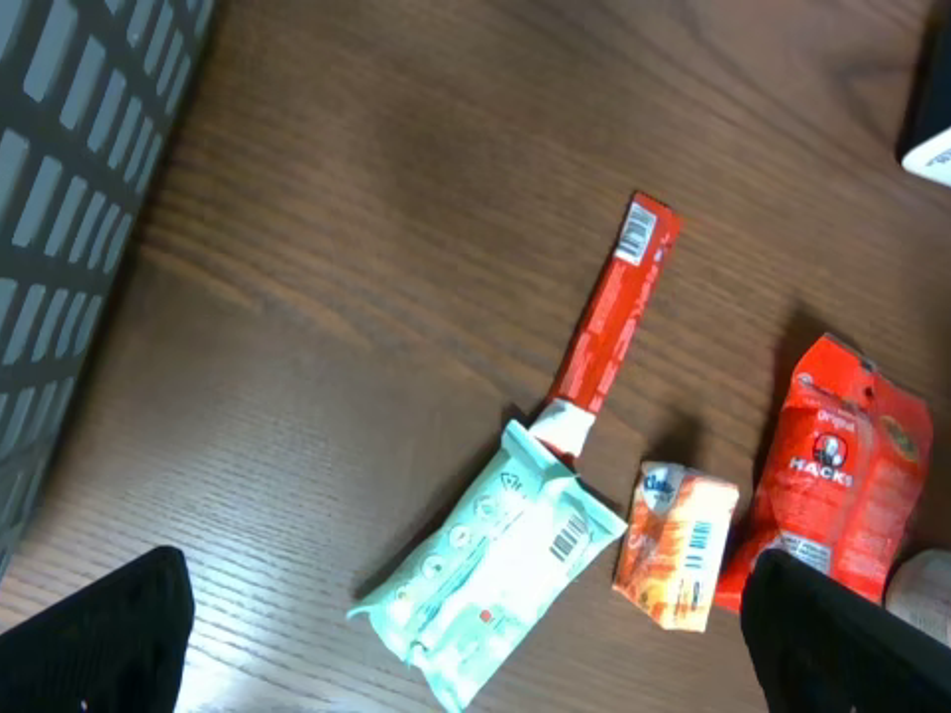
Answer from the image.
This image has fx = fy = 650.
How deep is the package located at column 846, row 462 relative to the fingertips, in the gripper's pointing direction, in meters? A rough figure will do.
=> about 0.20 meters
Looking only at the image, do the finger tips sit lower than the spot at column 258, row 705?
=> no
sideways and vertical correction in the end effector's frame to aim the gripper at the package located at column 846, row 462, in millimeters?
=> right: 200 millimeters; down: 123 millimeters
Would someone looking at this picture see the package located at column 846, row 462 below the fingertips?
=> no
